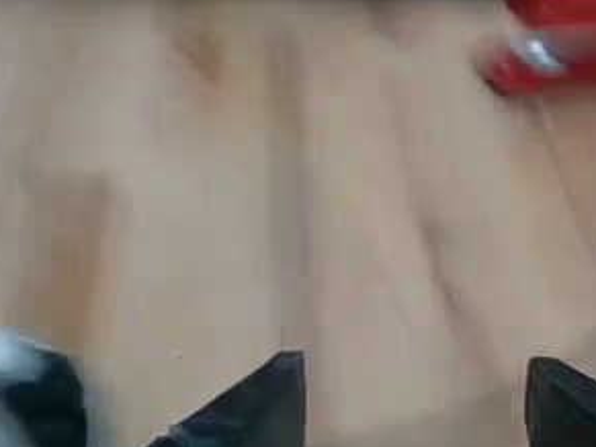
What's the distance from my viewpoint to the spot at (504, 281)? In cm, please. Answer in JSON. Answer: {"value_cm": 27.6}
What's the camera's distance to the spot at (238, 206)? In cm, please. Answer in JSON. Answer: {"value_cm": 30.3}
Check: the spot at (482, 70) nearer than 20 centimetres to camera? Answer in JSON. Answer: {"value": false}
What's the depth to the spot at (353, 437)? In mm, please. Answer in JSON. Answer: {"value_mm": 226}
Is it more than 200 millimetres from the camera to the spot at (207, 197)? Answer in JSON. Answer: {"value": true}
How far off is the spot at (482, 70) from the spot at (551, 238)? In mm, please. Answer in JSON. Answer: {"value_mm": 133}
